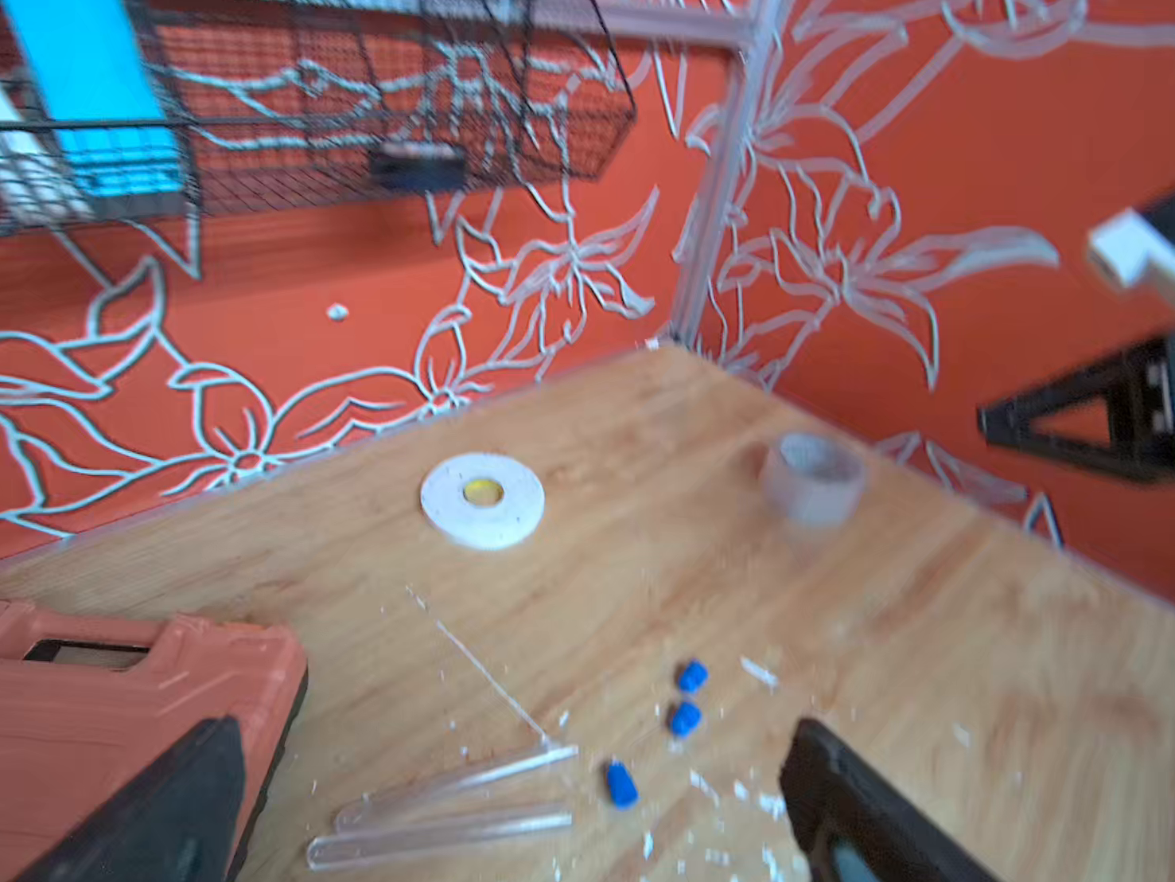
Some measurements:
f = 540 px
the tape roll at pixel (484, 494) - width (cm):
12.0
depth of the tape roll at pixel (484, 494) (cm):
53.4
camera range to the blue stopper at pixel (621, 786) (cm):
33.5
